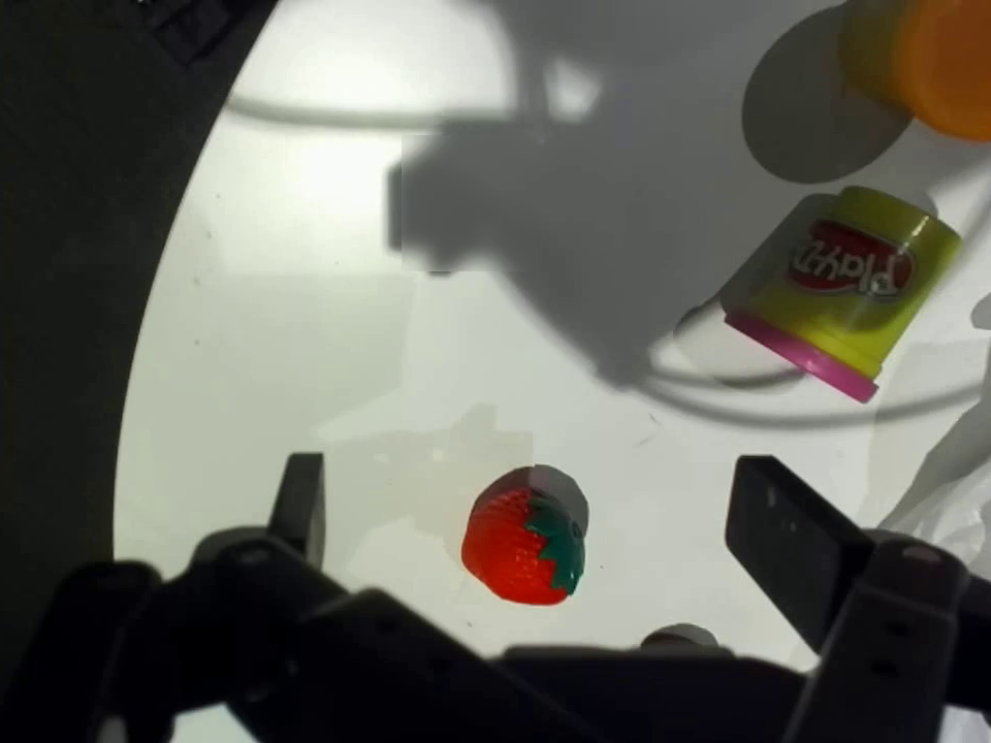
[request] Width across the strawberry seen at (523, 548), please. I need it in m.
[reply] 0.047
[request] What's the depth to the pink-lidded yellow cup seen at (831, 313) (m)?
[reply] 0.230
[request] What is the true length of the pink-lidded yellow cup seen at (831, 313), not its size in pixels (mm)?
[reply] 56
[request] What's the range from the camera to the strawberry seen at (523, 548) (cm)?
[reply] 28.7
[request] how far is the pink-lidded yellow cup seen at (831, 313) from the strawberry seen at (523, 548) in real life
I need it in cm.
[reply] 13.2
